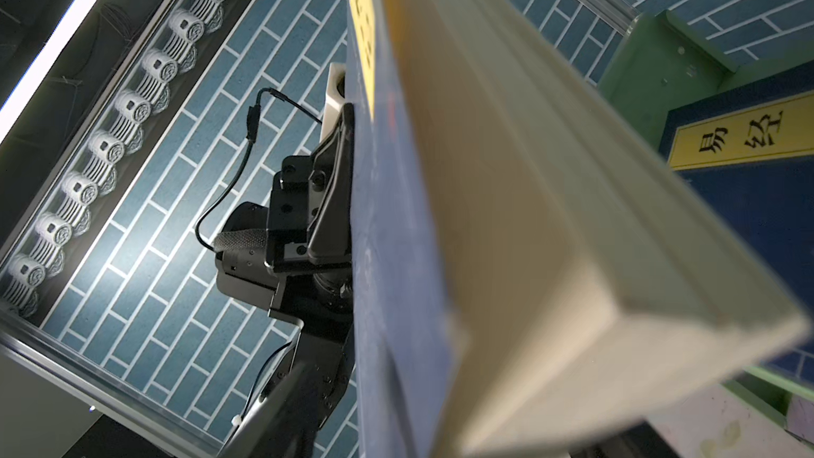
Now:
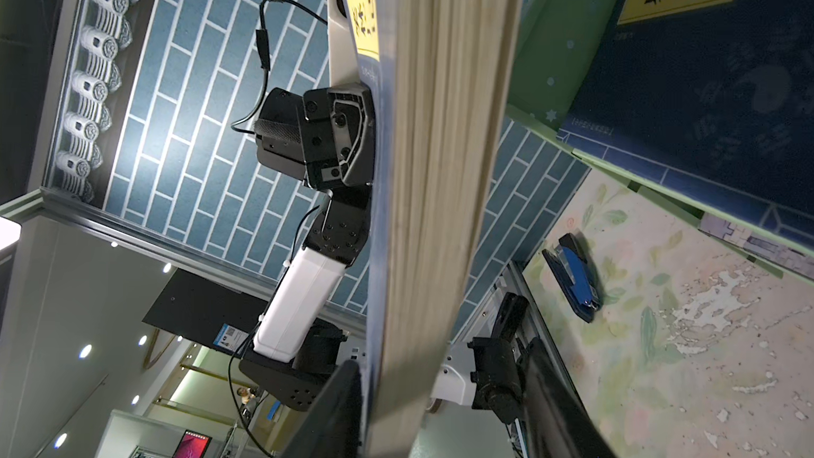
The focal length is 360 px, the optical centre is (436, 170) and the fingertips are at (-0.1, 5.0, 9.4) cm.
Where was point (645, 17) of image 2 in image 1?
[705, 165]
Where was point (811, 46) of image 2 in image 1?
out of view
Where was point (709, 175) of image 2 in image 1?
out of view
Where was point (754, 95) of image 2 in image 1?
out of view
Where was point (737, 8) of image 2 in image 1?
out of view
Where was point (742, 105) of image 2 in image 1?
out of view
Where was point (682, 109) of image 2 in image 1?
[796, 274]
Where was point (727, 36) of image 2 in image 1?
out of view
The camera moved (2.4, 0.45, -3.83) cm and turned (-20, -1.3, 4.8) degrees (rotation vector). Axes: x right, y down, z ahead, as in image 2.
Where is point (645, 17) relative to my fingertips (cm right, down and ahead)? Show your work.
In image 1: (705, 165)
Lens distortion: small
Corrected for the turn = (705, 165) rotated by (20, 1.3, -4.8) degrees = (734, 6)
Disparity in x = 734 − 645 = 89 px
Pixels from centre = 734 − 436 = 298 px
Depth = (focal length × move right − pixels from centre × move ahead) / disparity = (360 × 2.4 − 298 × (-3.83)) / 89 = (864 − (-1141.34)) / 89 = 2005.34 / 89 = 22.5 cm
Right of the camera ≈ 13.1 cm
Down from the camera ≈ -9.0 cm
From the fingertips = (right, down, depth) − fingertips = (13.1, -9.0, 22.5) − (-0.1, 5.0, 9.4) = (13.2, -14.0, 13.1) cm
If I closed now, would that point be between the fingertips? no
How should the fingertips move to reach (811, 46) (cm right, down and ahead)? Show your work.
In image 1: out of view, so can't triangulate
Depth ≈ 13.1 cm
Right of the camera ≈ 13.7 cm
Down from the camera ≈ -4.3 cm
From the fingertips = (right, down, depth) − fingertips = (13.7, -4.3, 13.1) − (-0.1, 5.0, 9.4) = (13.8, -9.3, 3.7) cm
If I closed now, would that point be between the fingertips? no
